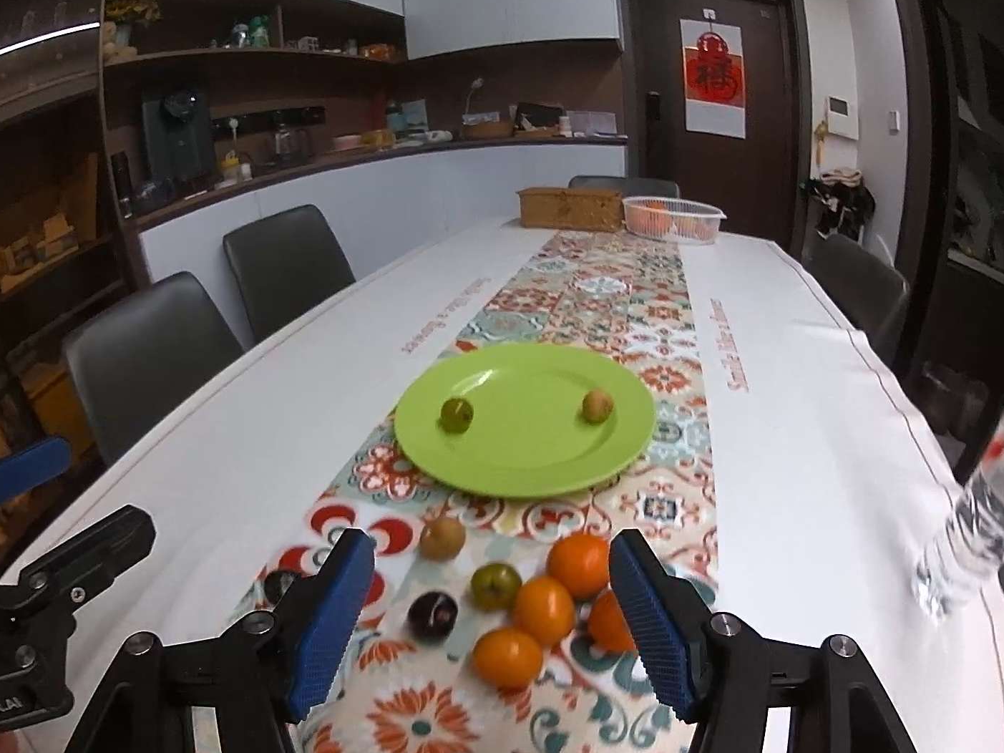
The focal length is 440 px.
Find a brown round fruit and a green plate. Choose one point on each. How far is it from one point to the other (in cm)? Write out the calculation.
Brown round fruit: at (442, 537), depth ≈ 25.9 cm
Green plate: at (526, 444), depth ≈ 35.3 cm
Offset in the image plane ≈ 7.7 cm
Depth offset = 35.3 - 25.9 = 9.4 cm
Distance = √(offset in the image plane² + depth offset²) = √(7.7² + 9.4²) = 12.2 cm
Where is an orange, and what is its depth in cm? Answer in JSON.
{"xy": [542, 609], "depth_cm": 20.8}
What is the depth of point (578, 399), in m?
0.396
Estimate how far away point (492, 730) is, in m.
0.178
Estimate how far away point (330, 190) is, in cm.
127.1
